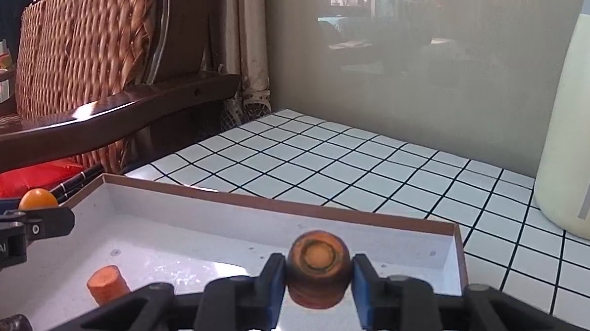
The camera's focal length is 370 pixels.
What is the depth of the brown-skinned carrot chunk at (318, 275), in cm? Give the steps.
True size ≈ 3.0 cm
Endpoints: (318, 310), (320, 231)
Size in the image = sqrt((320 - 318)^2 + (310 - 231)^2) = 79 px
Distance from the camera = focal length * true size / size in the image = 370 * 3.0 / 79 = 14.1 cm
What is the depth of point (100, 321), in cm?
6.8
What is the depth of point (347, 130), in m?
0.557
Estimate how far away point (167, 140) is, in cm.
57.2
